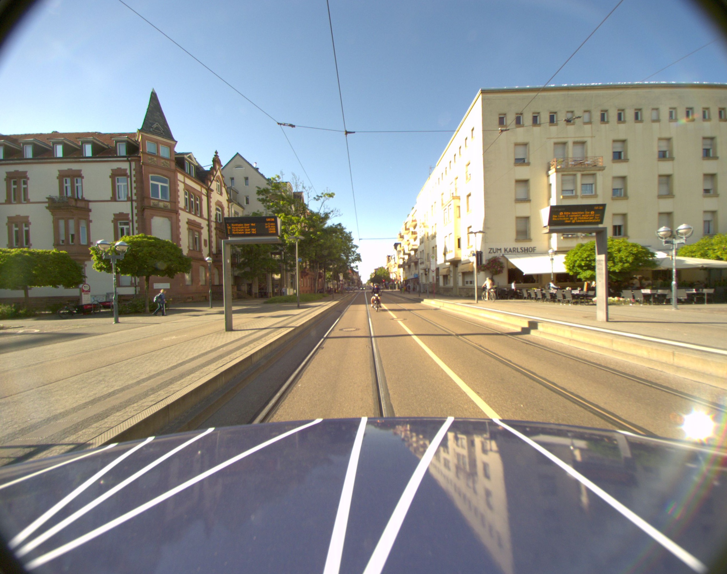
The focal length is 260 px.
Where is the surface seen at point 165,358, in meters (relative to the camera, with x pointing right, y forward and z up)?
(-4.26, 5.46, -1.46)

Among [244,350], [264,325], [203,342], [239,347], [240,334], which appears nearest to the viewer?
[244,350]

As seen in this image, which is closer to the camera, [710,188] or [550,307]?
[550,307]

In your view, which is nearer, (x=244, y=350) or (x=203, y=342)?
(x=244, y=350)

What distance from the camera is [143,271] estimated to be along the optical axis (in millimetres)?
15718

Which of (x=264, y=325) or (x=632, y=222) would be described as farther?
(x=632, y=222)

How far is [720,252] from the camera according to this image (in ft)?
53.9

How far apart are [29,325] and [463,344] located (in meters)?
20.5

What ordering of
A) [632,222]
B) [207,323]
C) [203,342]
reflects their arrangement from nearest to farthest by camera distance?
[203,342], [207,323], [632,222]

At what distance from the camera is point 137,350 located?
21.5 feet

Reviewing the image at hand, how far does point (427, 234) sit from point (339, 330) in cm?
3540

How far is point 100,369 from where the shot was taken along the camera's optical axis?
192 inches

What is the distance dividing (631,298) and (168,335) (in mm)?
23200

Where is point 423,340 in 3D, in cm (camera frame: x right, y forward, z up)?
(171, 745, -149)

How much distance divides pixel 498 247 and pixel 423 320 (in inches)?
591

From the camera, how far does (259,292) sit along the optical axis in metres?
39.3

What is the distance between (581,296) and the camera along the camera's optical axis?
49.5 ft

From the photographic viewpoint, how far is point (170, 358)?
212 inches

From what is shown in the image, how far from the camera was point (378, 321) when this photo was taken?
11.9m

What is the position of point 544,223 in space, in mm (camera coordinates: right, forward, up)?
(5391, 7646, 1994)

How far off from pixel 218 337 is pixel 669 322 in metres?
14.6

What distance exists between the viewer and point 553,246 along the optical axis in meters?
22.3

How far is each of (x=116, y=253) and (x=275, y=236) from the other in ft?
43.8
